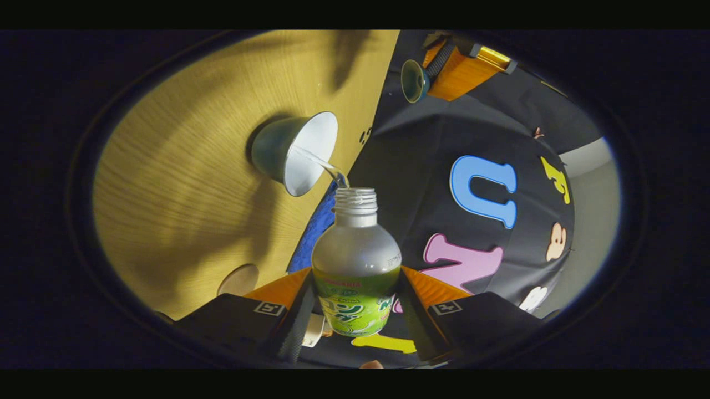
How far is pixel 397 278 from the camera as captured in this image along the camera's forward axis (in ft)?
0.39

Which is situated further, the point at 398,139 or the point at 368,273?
the point at 398,139

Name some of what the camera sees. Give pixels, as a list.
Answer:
- table [183, 166]
- teacup [294, 152]
- water bottle [356, 260]

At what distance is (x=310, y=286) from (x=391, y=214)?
0.47m

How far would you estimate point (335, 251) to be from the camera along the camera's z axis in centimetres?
10.6

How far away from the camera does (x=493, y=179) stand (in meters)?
0.49

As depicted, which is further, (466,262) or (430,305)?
(466,262)

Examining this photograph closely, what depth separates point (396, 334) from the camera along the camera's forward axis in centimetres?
39.5

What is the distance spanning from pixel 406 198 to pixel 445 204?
147mm

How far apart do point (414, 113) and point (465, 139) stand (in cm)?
25.9

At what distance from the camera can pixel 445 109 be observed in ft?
1.59

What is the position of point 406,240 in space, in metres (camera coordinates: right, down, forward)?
(0.162, 0.099, 0.514)

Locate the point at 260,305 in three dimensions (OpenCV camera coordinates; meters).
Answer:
(-0.054, 0.060, 0.067)

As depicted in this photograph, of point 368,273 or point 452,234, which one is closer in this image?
point 368,273

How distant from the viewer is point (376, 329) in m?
0.12

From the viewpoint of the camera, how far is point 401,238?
0.52 metres

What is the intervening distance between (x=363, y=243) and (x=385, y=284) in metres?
0.04

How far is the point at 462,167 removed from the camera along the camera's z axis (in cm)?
53.1
